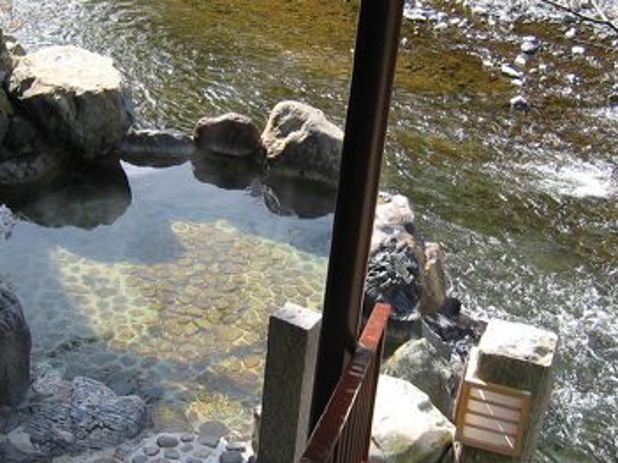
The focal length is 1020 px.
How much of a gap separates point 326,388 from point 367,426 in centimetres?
26

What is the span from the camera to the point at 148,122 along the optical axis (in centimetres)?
1122

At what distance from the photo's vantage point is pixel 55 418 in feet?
20.1

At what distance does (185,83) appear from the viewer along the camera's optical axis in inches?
479

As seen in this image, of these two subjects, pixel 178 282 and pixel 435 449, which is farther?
pixel 178 282

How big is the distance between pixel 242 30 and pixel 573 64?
176 inches

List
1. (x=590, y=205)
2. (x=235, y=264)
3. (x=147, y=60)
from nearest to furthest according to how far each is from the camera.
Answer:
(x=235, y=264)
(x=590, y=205)
(x=147, y=60)

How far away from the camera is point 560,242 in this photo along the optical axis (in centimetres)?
1000

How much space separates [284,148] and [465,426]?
19.1ft

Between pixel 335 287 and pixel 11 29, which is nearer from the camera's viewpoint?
pixel 335 287

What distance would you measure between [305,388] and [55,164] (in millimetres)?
6019

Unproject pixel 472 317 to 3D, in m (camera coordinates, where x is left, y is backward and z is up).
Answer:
(-1.39, -8.65, -0.73)

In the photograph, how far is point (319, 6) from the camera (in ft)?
48.3

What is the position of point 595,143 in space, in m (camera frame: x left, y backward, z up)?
(-3.35, -11.90, 1.03)

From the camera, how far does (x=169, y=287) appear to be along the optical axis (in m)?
8.21

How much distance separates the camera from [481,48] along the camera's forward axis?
13.9 metres

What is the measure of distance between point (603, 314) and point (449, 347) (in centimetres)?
178

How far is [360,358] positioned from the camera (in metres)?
3.96

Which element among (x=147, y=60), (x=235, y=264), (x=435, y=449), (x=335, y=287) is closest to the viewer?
(x=335, y=287)

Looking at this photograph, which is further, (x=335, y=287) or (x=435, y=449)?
(x=435, y=449)

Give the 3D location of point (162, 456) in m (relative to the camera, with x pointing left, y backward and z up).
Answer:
(0.83, -5.79, -1.28)

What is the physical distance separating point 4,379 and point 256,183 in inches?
175

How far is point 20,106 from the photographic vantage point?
32.5 ft
